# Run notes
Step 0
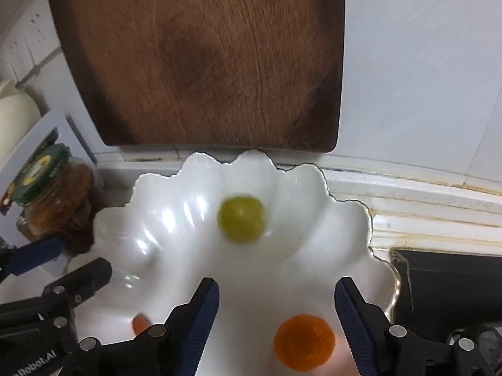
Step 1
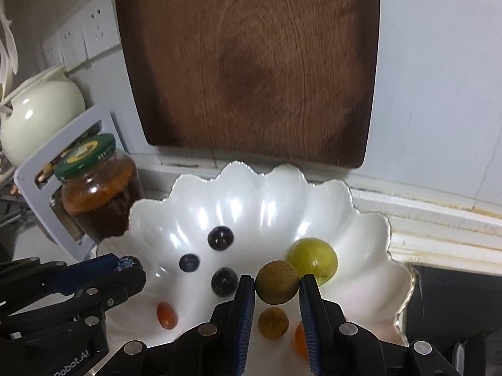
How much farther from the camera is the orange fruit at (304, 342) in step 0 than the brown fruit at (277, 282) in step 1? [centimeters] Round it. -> 4cm.
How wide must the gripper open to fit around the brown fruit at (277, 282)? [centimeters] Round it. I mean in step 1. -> 2cm.
